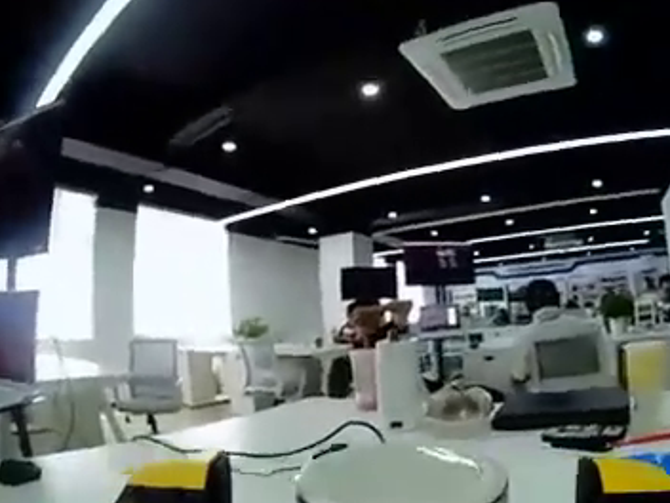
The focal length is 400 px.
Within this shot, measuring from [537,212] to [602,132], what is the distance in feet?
5.971

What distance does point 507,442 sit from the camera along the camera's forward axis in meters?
0.660

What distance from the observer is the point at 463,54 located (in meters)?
2.254

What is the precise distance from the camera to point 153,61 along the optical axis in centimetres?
270.3

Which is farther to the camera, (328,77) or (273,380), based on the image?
(273,380)

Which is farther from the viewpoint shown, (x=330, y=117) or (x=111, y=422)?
(x=330, y=117)

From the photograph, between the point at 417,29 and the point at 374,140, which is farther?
the point at 374,140

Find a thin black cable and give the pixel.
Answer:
[273,456]

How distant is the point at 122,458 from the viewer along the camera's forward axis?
2.157 ft

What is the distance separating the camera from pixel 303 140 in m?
4.159

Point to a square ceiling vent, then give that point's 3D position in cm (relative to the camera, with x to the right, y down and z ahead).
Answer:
(492, 54), at (95.8, -129.7, 222.5)

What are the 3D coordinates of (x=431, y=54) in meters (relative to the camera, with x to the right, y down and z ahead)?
(0.567, -1.270, 2.293)

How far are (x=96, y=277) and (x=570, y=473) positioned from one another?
5.056 metres

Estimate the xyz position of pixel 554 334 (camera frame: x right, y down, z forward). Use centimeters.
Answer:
(117.3, 44.1, 189.2)

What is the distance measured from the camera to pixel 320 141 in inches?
165.60

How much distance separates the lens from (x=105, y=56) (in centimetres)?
251.8

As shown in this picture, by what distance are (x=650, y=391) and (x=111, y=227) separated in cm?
540.1

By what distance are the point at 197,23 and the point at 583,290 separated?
528.1 cm

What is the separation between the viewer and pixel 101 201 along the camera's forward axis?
178.03 inches
